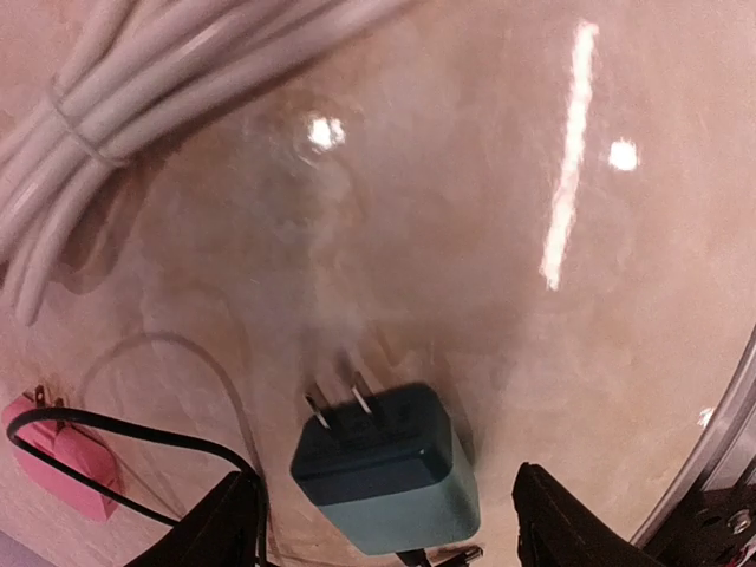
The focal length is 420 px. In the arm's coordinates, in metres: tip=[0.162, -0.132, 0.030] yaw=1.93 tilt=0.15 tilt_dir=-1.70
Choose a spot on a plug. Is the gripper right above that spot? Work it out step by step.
Plug: pixel (382, 466)
Going straight down, the gripper lands at: (384, 490)
Gap right in the image ≈ -0.001 m
Gap up in the image ≈ 0.009 m
Image right, in the arm's axes = (cos(yaw), sin(yaw)) = (cos(1.93), sin(1.93)) = (-0.352, 0.936)
Image up, in the arm's axes = (-sin(yaw), cos(yaw)) = (-0.936, -0.352)
Move = gap right * image right + gap up * image up = -0.001 * (-0.352, 0.936) + 0.009 * (-0.936, -0.352) = (-0.008, -0.004) m
New position = tip + move = (0.162, -0.132) + (-0.008, -0.004) = (0.154, -0.136) m
Distance to move = sqrt((-0.008)^2 + (-0.004)^2) = 0.009 m
Lined up (within 0.02 m)? 0.009 < 0.02, so yes
